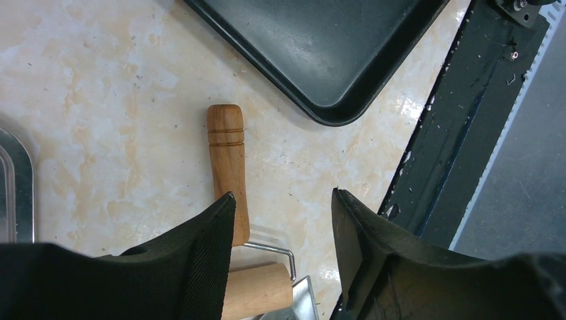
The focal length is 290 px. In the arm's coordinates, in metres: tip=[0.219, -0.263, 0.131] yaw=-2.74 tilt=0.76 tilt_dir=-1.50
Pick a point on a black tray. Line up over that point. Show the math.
Black tray: pixel (329, 48)
Where the gripper would land: (249, 161)
Offset right in the picture ≈ 0.076 m
Offset up in the picture ≈ 0.104 m
Picture right, in the arm's axes = (cos(yaw), sin(yaw)) = (cos(-2.74), sin(-2.74)) = (-0.920, -0.391)
Picture up, in the arm's axes = (-sin(yaw), cos(yaw)) = (0.391, -0.920)
Move = offset right * picture right + offset up * picture up = 0.076 * (-0.920, -0.391) + 0.104 * (0.391, -0.920) = (-0.029, -0.125) m
New position = tip + move = (0.219, -0.263) + (-0.029, -0.125) = (0.190, -0.388) m
Distance to move = sqrt((-0.029)^2 + (-0.125)^2) = 0.128 m
Lined up to begin with (within 0.02 m)? 0.128 >= 0.02, so no
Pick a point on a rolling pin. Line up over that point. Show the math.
Rolling pin: pixel (258, 286)
Where the gripper would land: (249, 161)
Offset right in the picture ≈ 0.002 m
Offset up in the picture ≈ -0.107 m
Picture right, in the arm's axes = (cos(yaw), sin(yaw)) = (cos(-2.74), sin(-2.74)) = (-0.920, -0.391)
Picture up, in the arm's axes = (-sin(yaw), cos(yaw)) = (0.391, -0.920)
Move = offset right * picture right + offset up * picture up = 0.002 * (-0.920, -0.391) + (-0.107) * (0.391, -0.920) = (-0.044, 0.098) m
New position = tip + move = (0.219, -0.263) + (-0.044, 0.098) = (0.175, -0.165) m
Distance to move = sqrt((-0.044)^2 + 0.098^2) = 0.107 m
Lined up to begin with (within 0.02 m)? 0.107 >= 0.02, so no
